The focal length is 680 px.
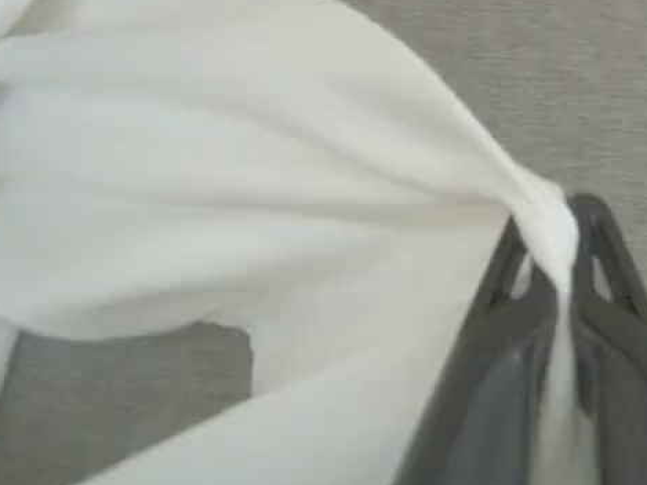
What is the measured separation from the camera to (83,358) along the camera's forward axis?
0.681ft

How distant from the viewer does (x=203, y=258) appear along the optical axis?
0.582 feet

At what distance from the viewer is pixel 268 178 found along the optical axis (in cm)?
17.0

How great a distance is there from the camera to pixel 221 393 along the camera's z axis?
190 millimetres

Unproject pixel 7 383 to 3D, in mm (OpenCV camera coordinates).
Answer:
(-79, 35, 214)

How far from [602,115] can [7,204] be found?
0.162m

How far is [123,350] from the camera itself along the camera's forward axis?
0.671ft

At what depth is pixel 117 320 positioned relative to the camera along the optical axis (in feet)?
0.636

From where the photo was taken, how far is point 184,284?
0.592 ft

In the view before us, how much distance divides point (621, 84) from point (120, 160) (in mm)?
137

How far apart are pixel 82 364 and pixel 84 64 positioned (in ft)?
0.260

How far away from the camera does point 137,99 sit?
193 millimetres

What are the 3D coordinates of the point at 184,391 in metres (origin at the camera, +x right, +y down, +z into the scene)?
(-0.032, 0.036, 0.194)

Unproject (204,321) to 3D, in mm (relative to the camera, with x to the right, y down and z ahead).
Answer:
(-28, 19, 194)

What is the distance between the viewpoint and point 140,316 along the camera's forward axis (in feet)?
0.631
